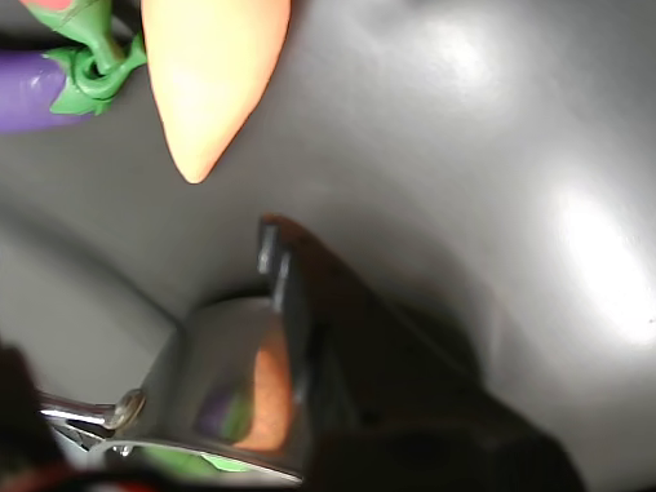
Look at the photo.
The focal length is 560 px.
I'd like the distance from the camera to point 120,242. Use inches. 11.3 in
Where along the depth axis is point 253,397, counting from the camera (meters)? 0.213 m
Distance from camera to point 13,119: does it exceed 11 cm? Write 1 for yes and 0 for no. 1
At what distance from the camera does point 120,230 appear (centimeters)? 28.0 cm
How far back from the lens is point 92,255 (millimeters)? 300 mm
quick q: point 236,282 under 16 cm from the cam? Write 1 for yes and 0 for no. 0
